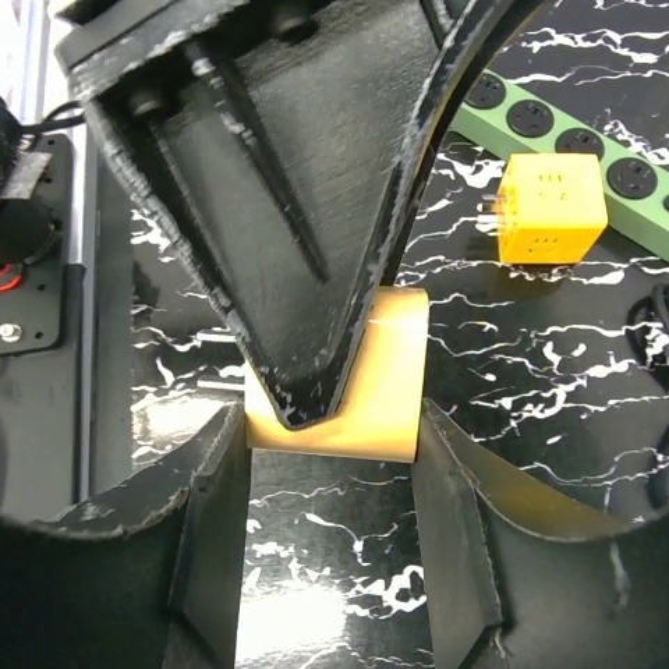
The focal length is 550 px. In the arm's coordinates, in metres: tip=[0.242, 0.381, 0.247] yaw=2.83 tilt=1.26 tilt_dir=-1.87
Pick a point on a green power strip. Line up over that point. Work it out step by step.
Green power strip: at (655, 208)
Where the gripper would land: (333, 411)
Error right in the image ≈ 0.227 m
Error up in the image ≈ 0.199 m
Image right, in the arm's axes = (cos(yaw), sin(yaw)) = (cos(2.83), sin(2.83)) = (-0.952, 0.307)
Image up, in the arm's axes = (-sin(yaw), cos(yaw)) = (-0.307, -0.952)
Move = error right · image right + error up · image up = 0.227 · (-0.952, 0.307) + 0.199 · (-0.307, -0.952) = (-0.277, -0.120) m
Goal = tip + move = (0.242, 0.381) + (-0.277, -0.120) = (-0.035, 0.261) m
Length of the move = √((-0.277)² + (-0.120)²) = 0.302 m
Lined up before the move (within 0.02 m)? 0.302 ≥ 0.02, so no
